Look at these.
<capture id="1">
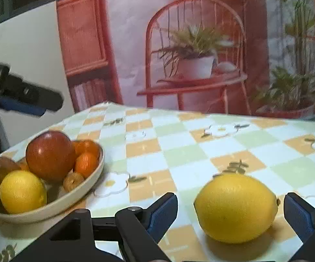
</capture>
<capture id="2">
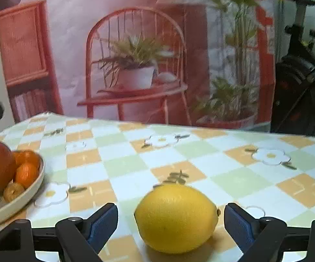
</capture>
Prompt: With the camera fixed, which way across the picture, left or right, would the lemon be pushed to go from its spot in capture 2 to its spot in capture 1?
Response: Right

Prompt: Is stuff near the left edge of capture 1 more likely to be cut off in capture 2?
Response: Yes

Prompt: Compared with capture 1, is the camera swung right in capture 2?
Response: Yes

